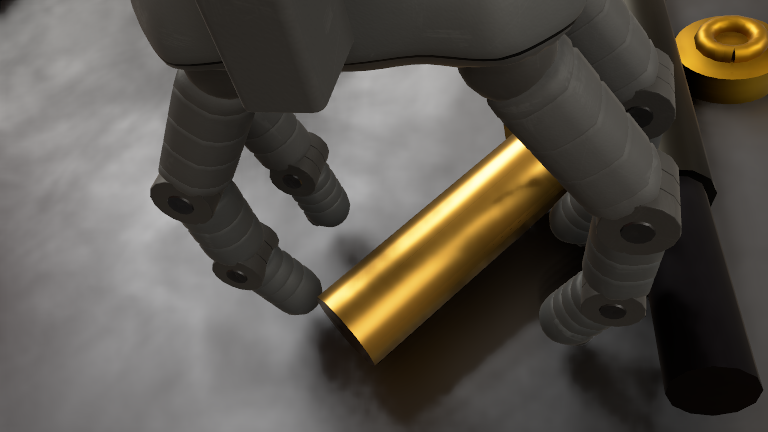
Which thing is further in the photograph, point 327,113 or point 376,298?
point 327,113

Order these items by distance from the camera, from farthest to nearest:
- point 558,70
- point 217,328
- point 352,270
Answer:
point 217,328 > point 352,270 > point 558,70

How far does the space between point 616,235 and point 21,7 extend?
42.1 cm

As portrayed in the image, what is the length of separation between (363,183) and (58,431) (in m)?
0.14

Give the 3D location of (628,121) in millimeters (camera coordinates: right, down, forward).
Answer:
(50, -19, 139)

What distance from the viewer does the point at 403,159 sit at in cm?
27.1

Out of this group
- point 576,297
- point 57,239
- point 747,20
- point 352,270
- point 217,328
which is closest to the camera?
point 576,297

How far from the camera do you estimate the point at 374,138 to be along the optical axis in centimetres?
28.2

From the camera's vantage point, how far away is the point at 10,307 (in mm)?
261

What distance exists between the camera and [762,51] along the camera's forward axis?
248mm

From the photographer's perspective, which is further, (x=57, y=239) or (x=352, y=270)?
(x=57, y=239)

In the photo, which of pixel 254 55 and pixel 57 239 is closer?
pixel 254 55

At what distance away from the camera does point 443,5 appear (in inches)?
4.23

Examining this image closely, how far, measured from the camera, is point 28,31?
15.97 inches

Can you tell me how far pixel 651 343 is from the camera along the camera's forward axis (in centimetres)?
20.0

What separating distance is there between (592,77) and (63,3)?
39.2 centimetres

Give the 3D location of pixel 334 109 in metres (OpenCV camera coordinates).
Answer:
(-0.022, -0.048, 0.300)

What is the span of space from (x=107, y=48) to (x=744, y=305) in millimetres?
336

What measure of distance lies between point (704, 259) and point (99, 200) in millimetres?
238

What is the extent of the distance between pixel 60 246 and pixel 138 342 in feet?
0.23

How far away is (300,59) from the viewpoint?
0.315 ft

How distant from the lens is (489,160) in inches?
8.63

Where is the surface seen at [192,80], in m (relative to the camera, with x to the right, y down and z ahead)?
(-0.040, -0.029, 0.142)
